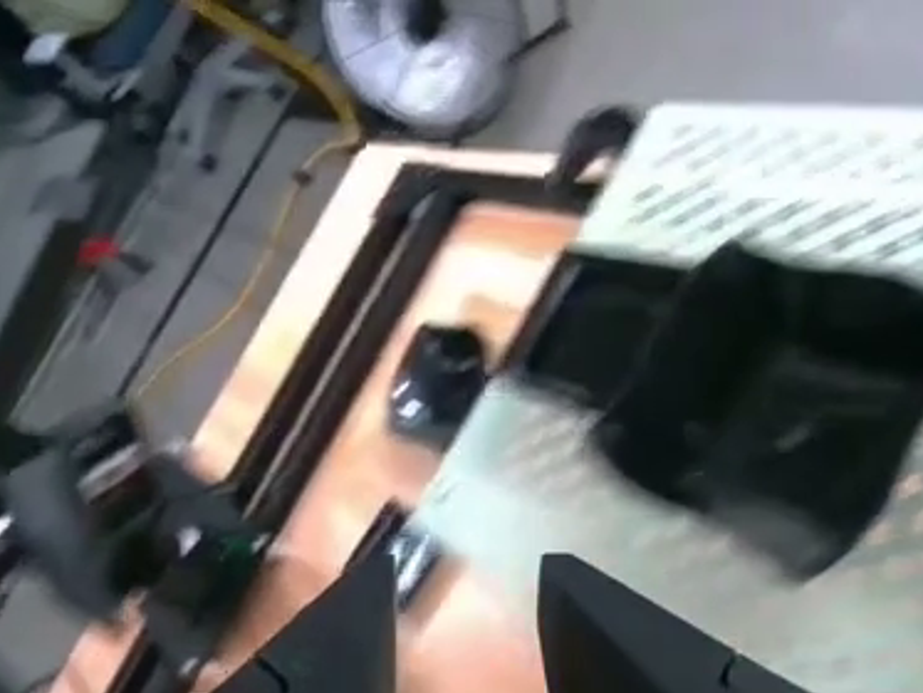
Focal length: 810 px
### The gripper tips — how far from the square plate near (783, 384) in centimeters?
About 18 cm.

